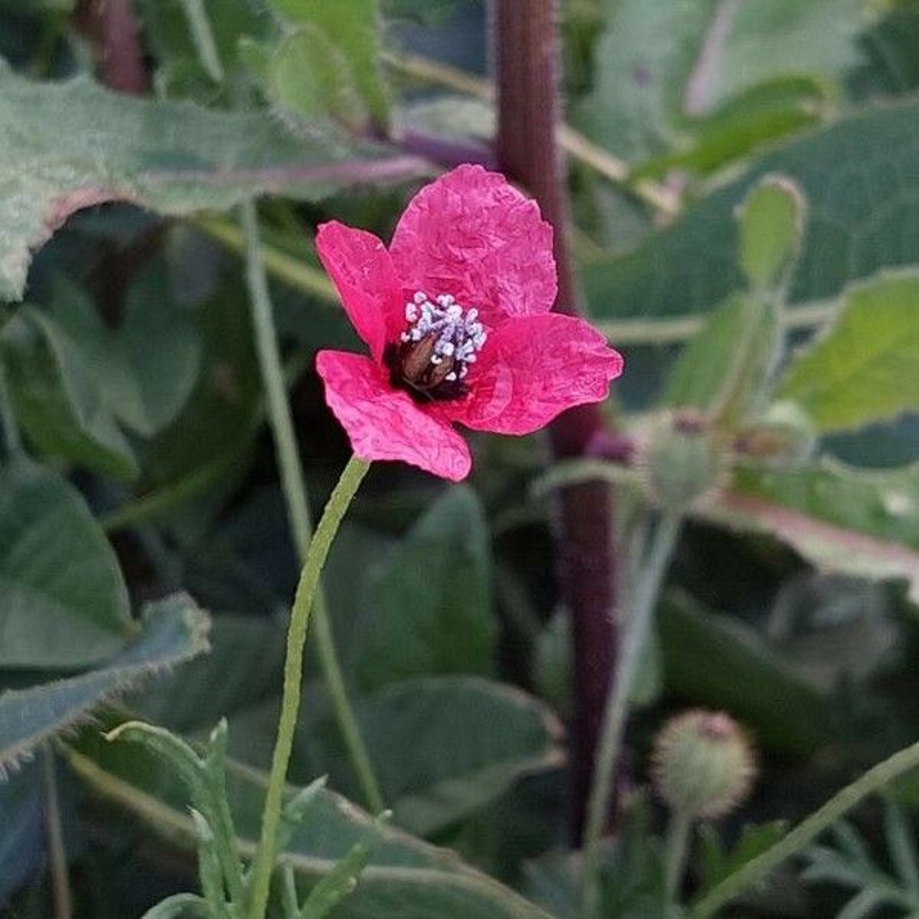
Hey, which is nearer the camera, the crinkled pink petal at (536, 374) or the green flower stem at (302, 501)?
The crinkled pink petal
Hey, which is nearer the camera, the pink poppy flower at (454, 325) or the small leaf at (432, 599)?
The pink poppy flower
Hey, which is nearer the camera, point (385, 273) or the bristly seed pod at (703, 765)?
Point (385, 273)
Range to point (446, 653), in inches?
12.4 inches
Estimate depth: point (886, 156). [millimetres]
323 millimetres
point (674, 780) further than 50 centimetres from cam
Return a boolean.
False
